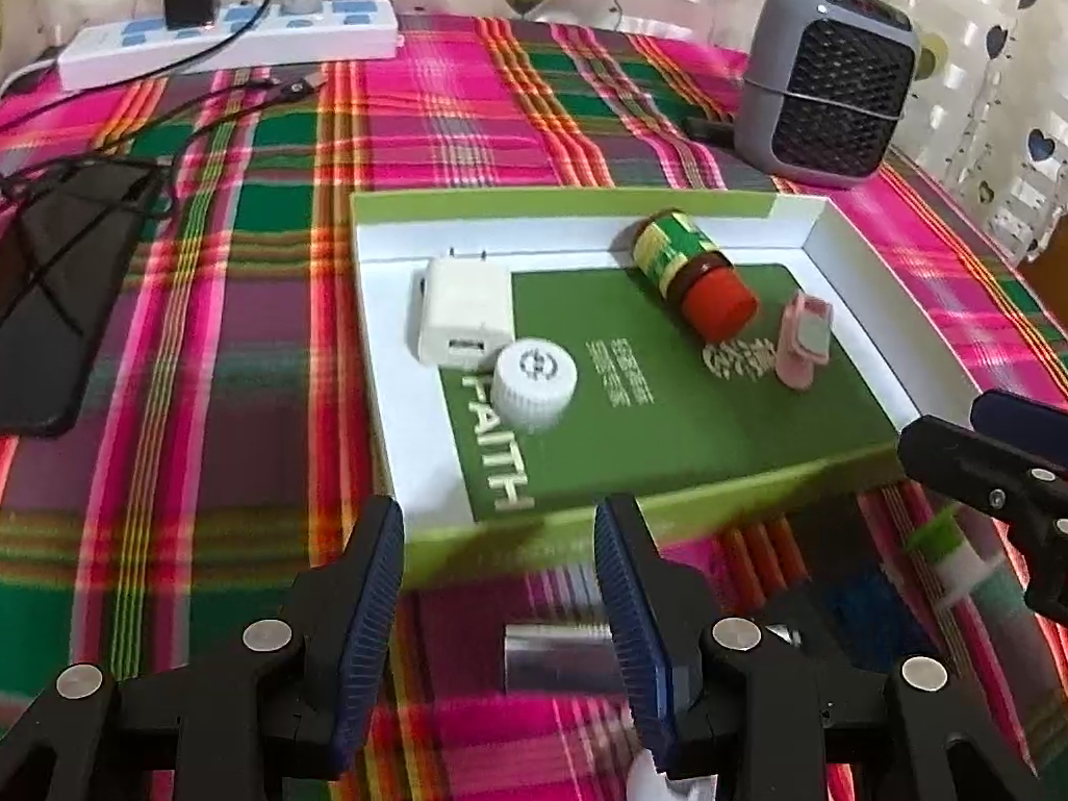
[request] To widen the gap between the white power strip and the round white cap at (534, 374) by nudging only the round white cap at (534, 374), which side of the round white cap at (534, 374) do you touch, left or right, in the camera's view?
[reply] left
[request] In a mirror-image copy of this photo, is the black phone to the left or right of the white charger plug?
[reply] right
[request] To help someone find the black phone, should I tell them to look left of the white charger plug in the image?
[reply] yes
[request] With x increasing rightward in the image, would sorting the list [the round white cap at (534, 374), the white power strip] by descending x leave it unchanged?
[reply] yes
